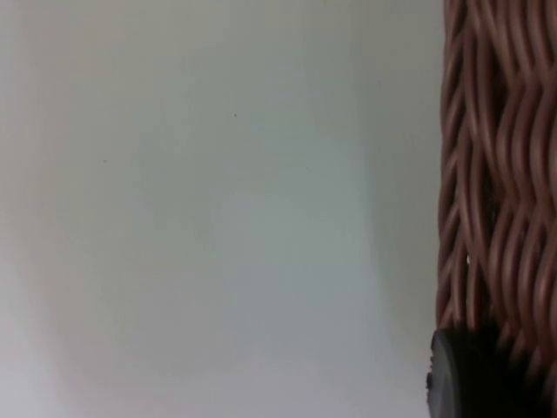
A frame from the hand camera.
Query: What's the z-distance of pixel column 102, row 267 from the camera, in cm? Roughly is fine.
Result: I'd say 23 cm.
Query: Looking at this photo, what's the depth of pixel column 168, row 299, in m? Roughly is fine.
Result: I'd estimate 0.24 m.
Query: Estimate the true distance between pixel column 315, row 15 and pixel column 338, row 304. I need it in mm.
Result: Around 142 mm, point to point.
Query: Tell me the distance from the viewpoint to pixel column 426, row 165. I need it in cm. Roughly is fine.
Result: Maybe 28 cm.
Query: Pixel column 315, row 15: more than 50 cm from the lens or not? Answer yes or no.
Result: no
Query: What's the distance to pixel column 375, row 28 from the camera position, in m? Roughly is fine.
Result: I'd estimate 0.26 m.
